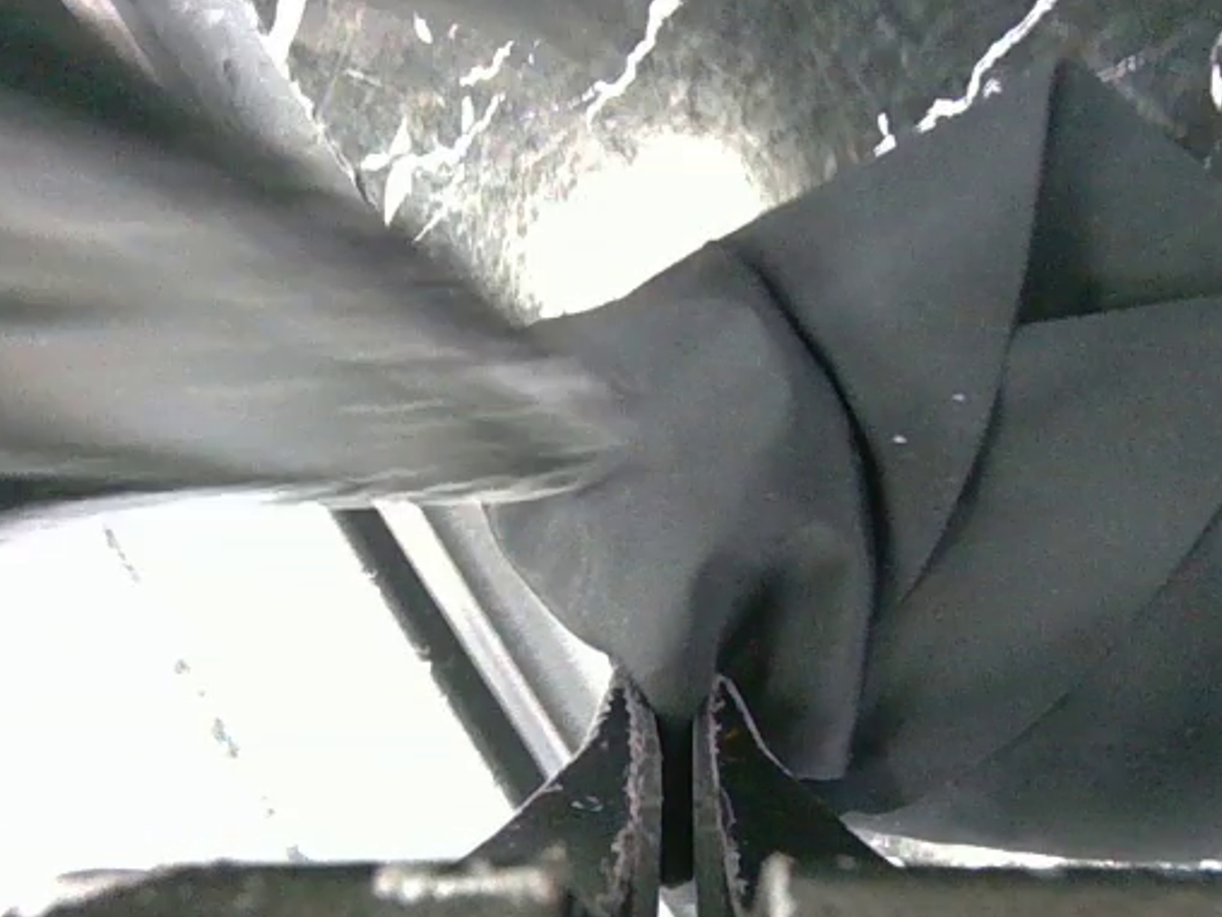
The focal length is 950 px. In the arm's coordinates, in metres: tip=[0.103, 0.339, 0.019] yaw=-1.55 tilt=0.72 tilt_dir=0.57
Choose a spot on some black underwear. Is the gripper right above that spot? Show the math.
Black underwear: at (1069, 463)
Where the gripper would land: (692, 682)
Error right in the picture: about 0.054 m
Error up in the picture: about 0.039 m
Picture right, in the arm's axes = (cos(yaw), sin(yaw)) = (cos(-1.55), sin(-1.55)) = (0.021, -1.000)
Picture up, in the arm's axes = (-sin(yaw), cos(yaw)) = (1.000, 0.021)
Move = error right * picture right + error up * picture up = 0.054 * (0.021, -1.000) + 0.039 * (1.000, 0.021) = (0.040, -0.053) m
Target = tip + move = (0.103, 0.339) + (0.040, -0.053) = (0.143, 0.286) m
Distance to move = sqrt(0.040^2 + (-0.053)^2) = 0.066 m
Lined up (within 0.02 m)? 0.066 >= 0.02, so no
